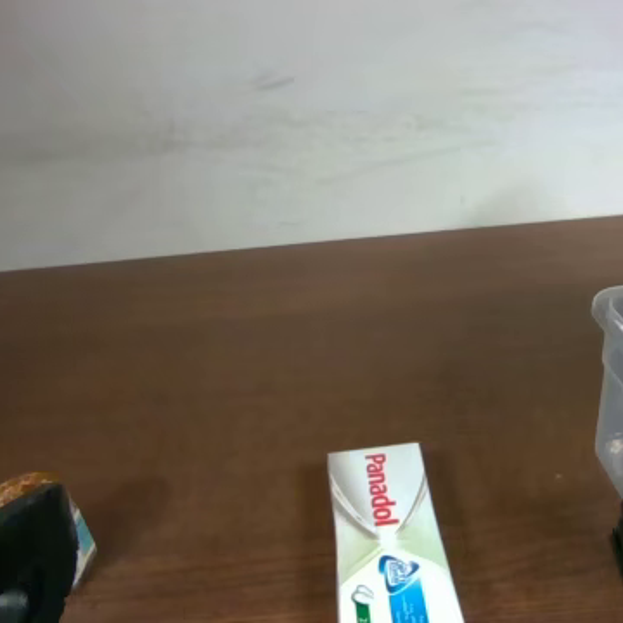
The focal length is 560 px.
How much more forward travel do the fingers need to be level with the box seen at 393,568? 9.6 cm.
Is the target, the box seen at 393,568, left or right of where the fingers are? Right.
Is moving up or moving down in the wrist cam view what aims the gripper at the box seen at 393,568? Down.
